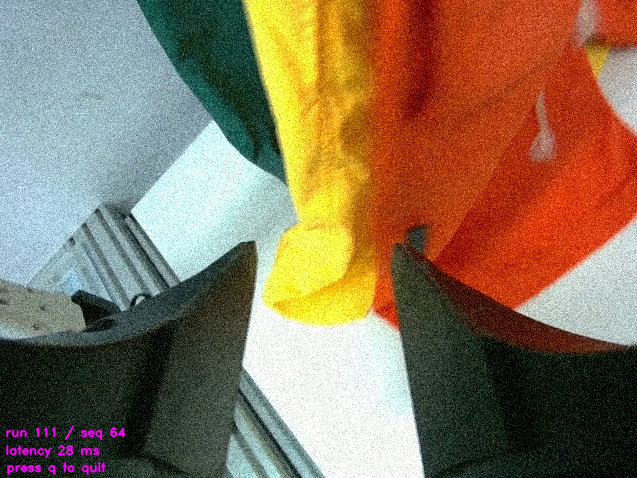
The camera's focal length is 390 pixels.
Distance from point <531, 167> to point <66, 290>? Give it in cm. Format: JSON {"estimate_cm": 61.5}
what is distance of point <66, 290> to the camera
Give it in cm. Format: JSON {"estimate_cm": 56.0}
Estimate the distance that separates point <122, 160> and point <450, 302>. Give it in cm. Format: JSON {"estimate_cm": 57.6}
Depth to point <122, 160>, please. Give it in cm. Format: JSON {"estimate_cm": 56.5}
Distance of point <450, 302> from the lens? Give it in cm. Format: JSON {"estimate_cm": 9.5}
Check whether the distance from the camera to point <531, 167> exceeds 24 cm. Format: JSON {"estimate": true}
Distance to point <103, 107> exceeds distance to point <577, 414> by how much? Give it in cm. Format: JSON {"estimate_cm": 46.5}
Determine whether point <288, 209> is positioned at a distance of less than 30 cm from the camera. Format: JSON {"estimate": false}
